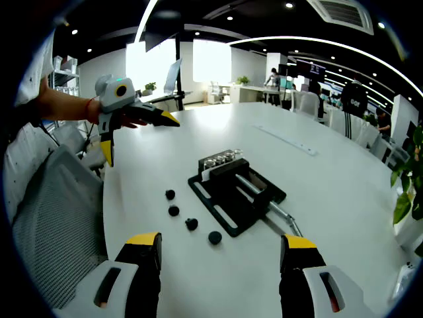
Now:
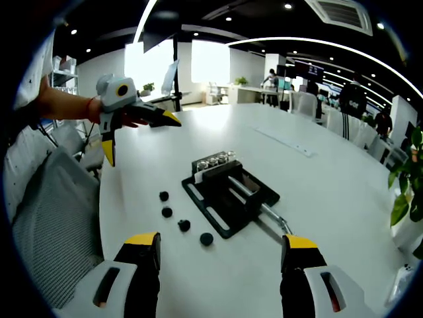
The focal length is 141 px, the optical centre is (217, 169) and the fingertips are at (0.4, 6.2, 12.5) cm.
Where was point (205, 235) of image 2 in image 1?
[213, 233]
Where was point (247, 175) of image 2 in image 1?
[254, 174]
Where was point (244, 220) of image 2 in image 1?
[252, 218]
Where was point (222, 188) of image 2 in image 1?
[229, 186]
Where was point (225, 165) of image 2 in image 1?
[232, 163]
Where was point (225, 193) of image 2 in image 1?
[233, 191]
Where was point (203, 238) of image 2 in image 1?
[211, 236]
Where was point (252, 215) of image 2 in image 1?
[259, 213]
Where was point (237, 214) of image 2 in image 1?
[245, 212]
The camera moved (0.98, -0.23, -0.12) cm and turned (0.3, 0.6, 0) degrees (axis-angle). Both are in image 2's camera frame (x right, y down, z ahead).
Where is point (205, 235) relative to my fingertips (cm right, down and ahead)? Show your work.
Match in image 1: (213, 233)
Lens distortion: small
Without the rotation = (213, 233) rotated by (-0.3, -0.6, 0) degrees = (212, 234)
Disparity in x = 212 - 205 = 7 px, too small to triangulate
Depth ≈ 18.2 cm
Right of the camera ≈ -1.7 cm
Down from the camera ≈ 9.3 cm
From the fingertips = (right, down, depth) - fingertips = (-1.7, 9.3, 18.2) - (0.4, 6.2, 12.5) = (-2.1, 3.1, 5.7) cm
Would the fingertips close on that exact spot? no
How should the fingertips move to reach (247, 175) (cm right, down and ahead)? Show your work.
Match in image 1: (254, 174)
Lens distortion: small
Without the rotation = (254, 174) rotated by (-0.3, -0.6, 0) degrees = (252, 175)
Disparity in x = 252 - 247 = 5 px, too small to triangulate
Depth ≈ 30.1 cm
Right of the camera ≈ 6.5 cm
Down from the camera ≈ 1.4 cm
From the fingertips = (right, down, depth) - fingertips = (6.5, 1.4, 30.1) - (0.4, 6.2, 12.5) = (6.1, -4.8, 17.6) cm
Would the fingertips close on that exact spot? no
